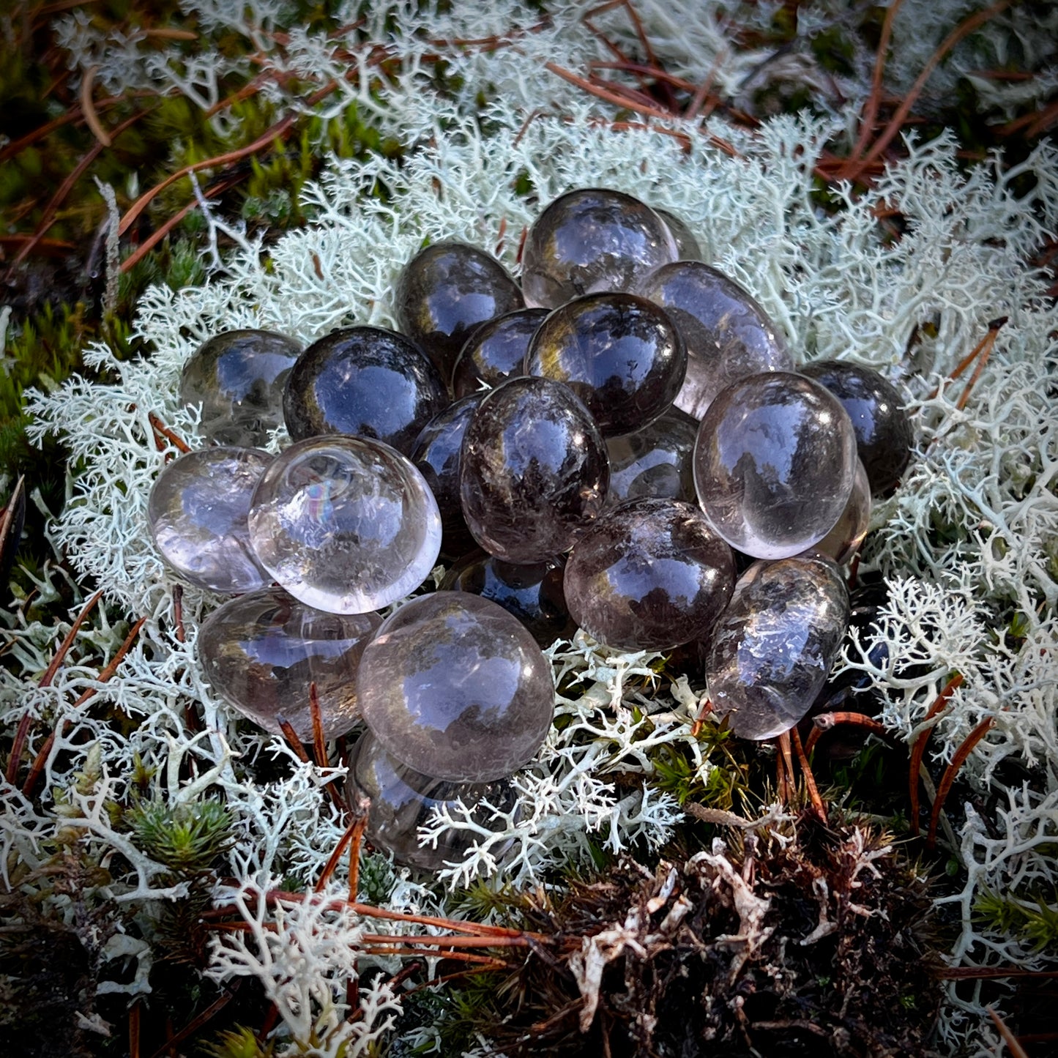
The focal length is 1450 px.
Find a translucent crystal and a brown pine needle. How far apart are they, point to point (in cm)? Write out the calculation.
Translucent crystal: pixel (456, 689), depth ≈ 19.1 cm
Brown pine needle: pixel (920, 744), depth ≈ 20.4 cm
Difference in the image plane ≈ 6.5 cm
Depth difference = 20.4 - 19.1 = 1.3 cm
Straight-line distance = √(difference in the image plane² + depth difference²) = √(6.5² + 1.3²) = 6.6 cm
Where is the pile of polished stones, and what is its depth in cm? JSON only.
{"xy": [523, 501], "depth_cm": 20.0}
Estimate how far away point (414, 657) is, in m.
0.19
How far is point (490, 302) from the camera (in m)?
0.24
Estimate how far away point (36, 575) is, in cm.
24.6
